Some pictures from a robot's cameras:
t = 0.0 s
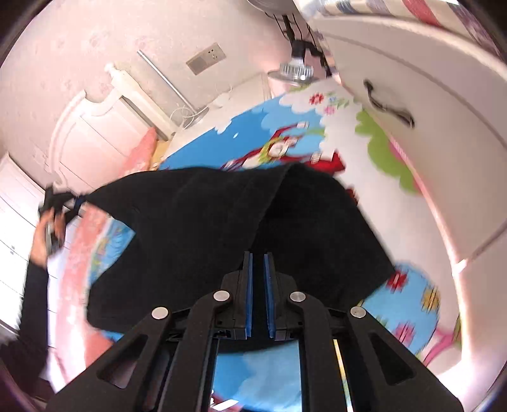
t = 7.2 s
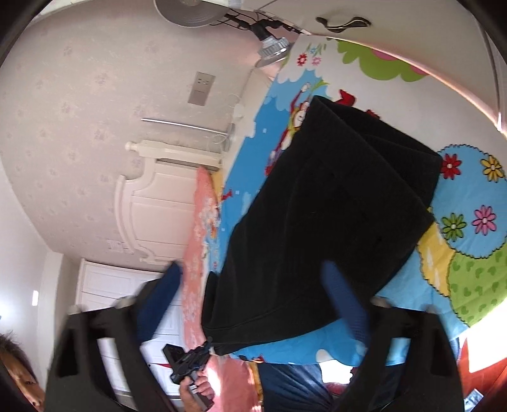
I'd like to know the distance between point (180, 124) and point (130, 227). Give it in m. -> roughly 1.083 meters
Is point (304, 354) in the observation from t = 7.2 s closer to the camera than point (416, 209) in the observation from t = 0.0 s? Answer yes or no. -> no
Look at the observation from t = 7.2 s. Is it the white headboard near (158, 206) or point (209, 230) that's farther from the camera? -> the white headboard near (158, 206)
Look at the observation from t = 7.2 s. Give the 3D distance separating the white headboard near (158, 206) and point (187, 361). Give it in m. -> roughly 1.162 meters
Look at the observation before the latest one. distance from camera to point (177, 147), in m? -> roughly 0.727 meters
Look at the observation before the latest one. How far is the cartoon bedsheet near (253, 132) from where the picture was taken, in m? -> roughly 0.404 meters
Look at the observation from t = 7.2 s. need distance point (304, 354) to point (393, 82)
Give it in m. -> roughly 0.388 meters
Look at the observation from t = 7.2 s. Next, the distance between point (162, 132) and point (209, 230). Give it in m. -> roughly 0.601 meters
